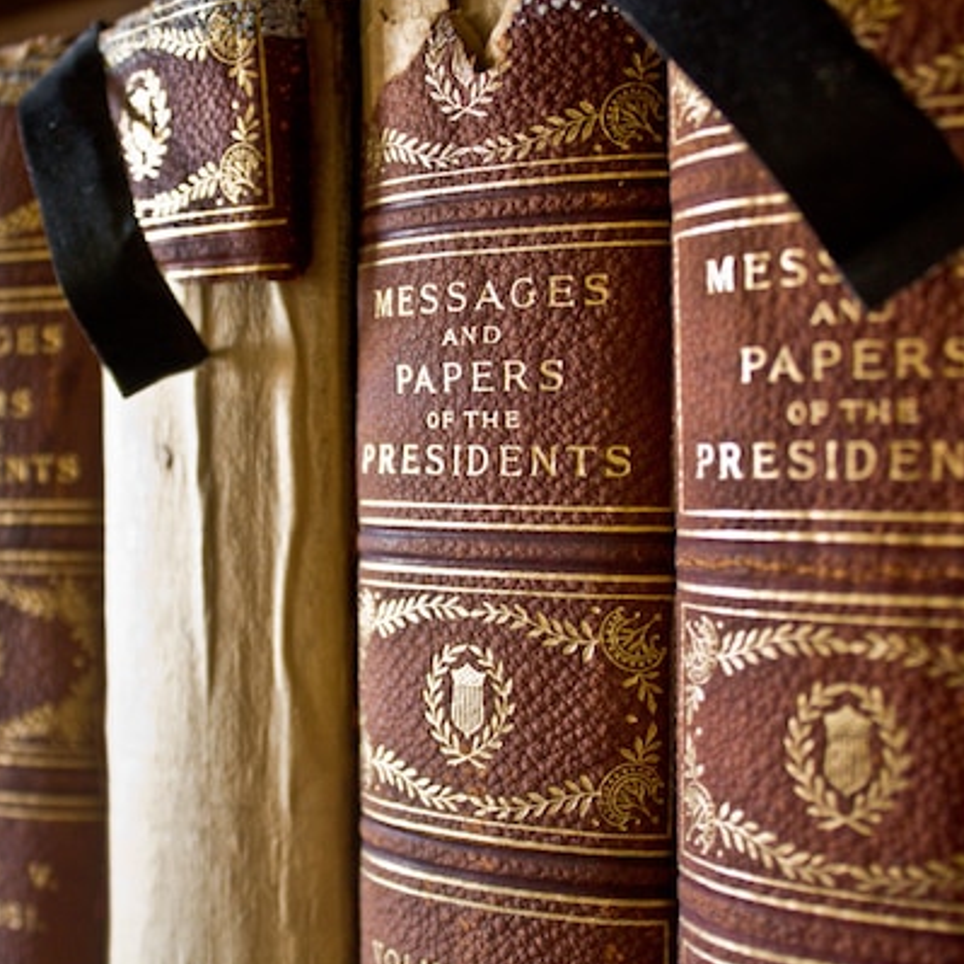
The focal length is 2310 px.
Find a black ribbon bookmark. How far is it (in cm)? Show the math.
Position in the image: (97, 223)
Edges: (59, 59), (151, 382)
Apparent size = sqrt((151 - 59)**2 + (382 - 59)**2) = 336 px
Actual size ~ 5.8 cm
Depth = focal length * actual size / apparent size = 2310 * 5.8 / 336 = 39.9 cm
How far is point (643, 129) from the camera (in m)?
0.358
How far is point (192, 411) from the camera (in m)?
0.399
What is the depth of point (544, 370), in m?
0.361
